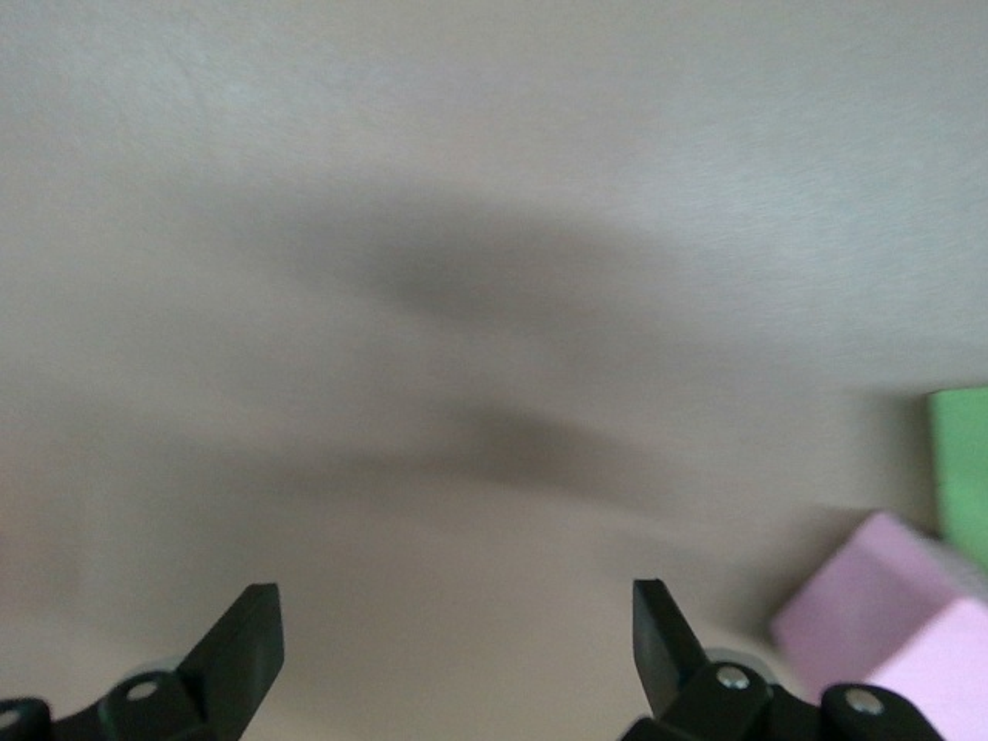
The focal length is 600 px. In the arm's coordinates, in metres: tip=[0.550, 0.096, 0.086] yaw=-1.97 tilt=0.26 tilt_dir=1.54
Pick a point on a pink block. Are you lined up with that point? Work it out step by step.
Pink block: pixel (889, 616)
Where the gripper would land: (520, 473)
Error right in the picture ≈ 0.123 m
Error up in the picture ≈ -0.018 m
Picture right, in the arm's axes = (cos(yaw), sin(yaw)) = (cos(-1.97), sin(-1.97)) = (-0.389, -0.921)
Picture up, in the arm's axes = (-sin(yaw), cos(yaw)) = (0.921, -0.389)
Move = error right × picture right + error up × picture up = 0.123 × (-0.389, -0.921) + (-0.018) × (0.921, -0.389) = (-0.064, -0.106) m
Goal = tip + move = (0.550, 0.096) + (-0.064, -0.106) = (0.486, -0.010) m
Length of the move = √((-0.064)² + (-0.106)²) = 0.124 m
Lined up (within 0.02 m)? 0.124 ≥ 0.02, so no
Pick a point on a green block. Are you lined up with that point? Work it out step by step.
Green block: pixel (959, 409)
Where the gripper would land: (520, 473)
Error right in the picture ≈ 0.154 m
Error up in the picture ≈ 0.037 m
Picture right, in the arm's axes = (cos(yaw), sin(yaw)) = (cos(-1.97), sin(-1.97)) = (-0.389, -0.921)
Picture up, in the arm's axes = (-sin(yaw), cos(yaw)) = (0.921, -0.389)
Move = error right × picture right + error up × picture up = 0.154 × (-0.389, -0.921) + 0.037 × (0.921, -0.389) = (-0.026, -0.156) m
Goal = tip + move = (0.550, 0.096) + (-0.026, -0.156) = (0.524, -0.060) m
Length of the move = √((-0.026)² + (-0.156)²) = 0.158 m
Lined up (within 0.02 m)? 0.158 ≥ 0.02, so no
